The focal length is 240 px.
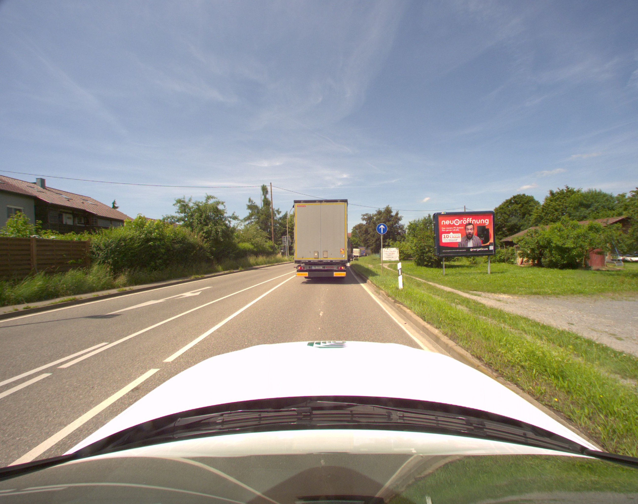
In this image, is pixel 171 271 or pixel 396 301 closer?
pixel 396 301

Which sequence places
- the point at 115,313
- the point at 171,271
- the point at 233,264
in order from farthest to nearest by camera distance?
the point at 233,264 → the point at 171,271 → the point at 115,313

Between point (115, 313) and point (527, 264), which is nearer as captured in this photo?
point (115, 313)

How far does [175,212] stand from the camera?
60.9ft

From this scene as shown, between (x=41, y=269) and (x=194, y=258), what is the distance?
807 cm

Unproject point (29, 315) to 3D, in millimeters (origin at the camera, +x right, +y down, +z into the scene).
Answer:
(-7464, 1634, 6066)

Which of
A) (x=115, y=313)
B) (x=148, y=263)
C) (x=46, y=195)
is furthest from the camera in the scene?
(x=46, y=195)

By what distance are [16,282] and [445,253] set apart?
63.5 feet

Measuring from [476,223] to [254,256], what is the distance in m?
22.5

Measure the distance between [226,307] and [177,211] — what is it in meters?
15.5

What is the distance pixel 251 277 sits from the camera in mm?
14552

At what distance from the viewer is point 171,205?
728 inches

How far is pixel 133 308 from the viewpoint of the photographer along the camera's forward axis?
6735 mm

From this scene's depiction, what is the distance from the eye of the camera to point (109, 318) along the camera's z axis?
5685 millimetres

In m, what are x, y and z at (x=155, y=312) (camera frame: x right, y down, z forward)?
(-4.35, 1.58, 6.19)

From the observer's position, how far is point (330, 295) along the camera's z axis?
835 centimetres

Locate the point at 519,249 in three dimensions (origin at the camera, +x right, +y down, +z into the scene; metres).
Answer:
(18.65, -0.09, 22.74)

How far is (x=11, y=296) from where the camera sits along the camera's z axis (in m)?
6.93

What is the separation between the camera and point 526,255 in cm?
1953

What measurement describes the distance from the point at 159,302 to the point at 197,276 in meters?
6.48

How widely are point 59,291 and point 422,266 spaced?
22461 mm

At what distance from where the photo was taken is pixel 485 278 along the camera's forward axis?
13.1 m

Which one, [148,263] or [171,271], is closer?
[148,263]
